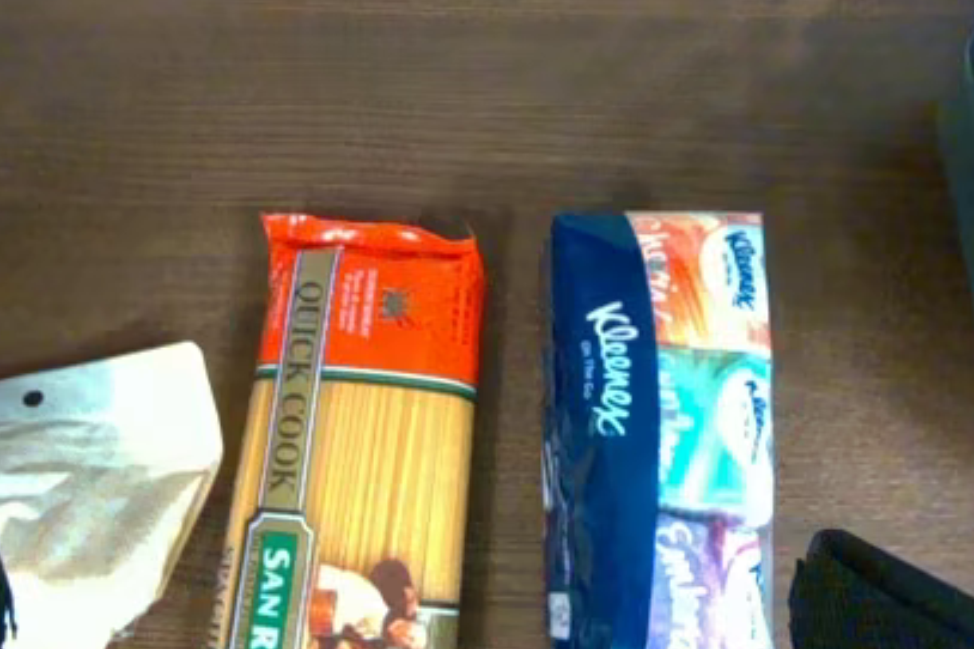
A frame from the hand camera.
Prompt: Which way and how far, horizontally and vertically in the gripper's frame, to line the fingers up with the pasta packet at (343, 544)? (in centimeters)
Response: 2.6cm to the left, 11.7cm down.

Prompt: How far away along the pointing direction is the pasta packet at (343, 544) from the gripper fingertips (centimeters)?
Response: 13.0cm.

